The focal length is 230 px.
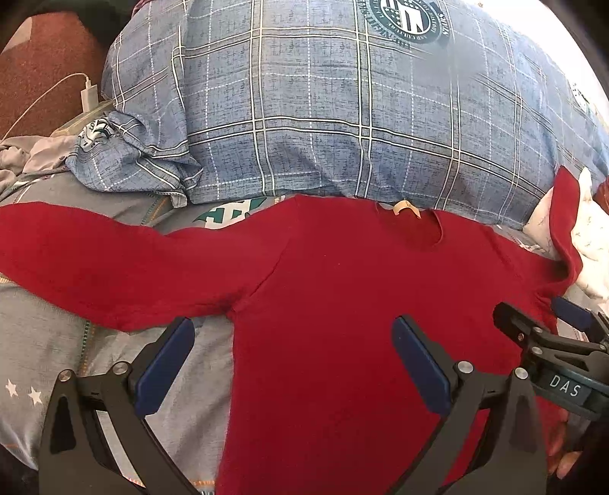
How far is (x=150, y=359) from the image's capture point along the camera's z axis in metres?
0.068

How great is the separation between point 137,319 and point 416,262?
279 mm

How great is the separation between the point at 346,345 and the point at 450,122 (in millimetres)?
340

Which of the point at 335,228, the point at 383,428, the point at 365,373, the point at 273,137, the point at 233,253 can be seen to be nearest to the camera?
the point at 383,428

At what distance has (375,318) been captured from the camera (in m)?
0.175

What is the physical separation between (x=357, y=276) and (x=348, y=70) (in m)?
0.271

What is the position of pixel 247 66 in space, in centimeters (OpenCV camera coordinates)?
(-6.5, -25.9, 25.3)

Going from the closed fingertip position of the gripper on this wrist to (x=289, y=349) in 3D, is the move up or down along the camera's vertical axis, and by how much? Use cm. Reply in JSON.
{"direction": "down", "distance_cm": 3.7}

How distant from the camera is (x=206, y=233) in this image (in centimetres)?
24.3

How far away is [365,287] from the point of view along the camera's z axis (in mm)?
197

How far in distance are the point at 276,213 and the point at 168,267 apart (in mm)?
139

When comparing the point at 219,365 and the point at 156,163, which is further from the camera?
the point at 156,163

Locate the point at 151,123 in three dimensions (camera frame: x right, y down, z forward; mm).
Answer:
(-213, -189, 268)

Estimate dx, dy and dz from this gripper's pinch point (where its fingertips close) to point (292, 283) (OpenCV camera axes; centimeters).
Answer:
(0.0, -0.6, 6.9)

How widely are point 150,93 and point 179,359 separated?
0.386 m

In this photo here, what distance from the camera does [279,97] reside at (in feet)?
0.880

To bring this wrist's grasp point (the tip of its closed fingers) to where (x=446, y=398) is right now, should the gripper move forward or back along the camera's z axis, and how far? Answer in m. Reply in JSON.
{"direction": "back", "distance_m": 0.077}

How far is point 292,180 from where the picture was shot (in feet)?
1.077

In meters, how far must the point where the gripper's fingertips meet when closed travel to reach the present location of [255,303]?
0.060

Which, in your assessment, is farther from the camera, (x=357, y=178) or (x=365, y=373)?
(x=357, y=178)

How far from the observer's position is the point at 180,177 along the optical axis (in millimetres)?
303

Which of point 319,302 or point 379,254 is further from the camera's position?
point 379,254

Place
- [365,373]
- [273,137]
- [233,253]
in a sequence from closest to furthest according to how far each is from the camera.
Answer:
[365,373]
[233,253]
[273,137]

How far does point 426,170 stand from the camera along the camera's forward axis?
29.3cm

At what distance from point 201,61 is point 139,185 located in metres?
0.212

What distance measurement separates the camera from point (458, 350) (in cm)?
14.5

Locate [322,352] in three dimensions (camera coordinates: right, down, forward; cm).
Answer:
(2.1, 7.4, 15.6)
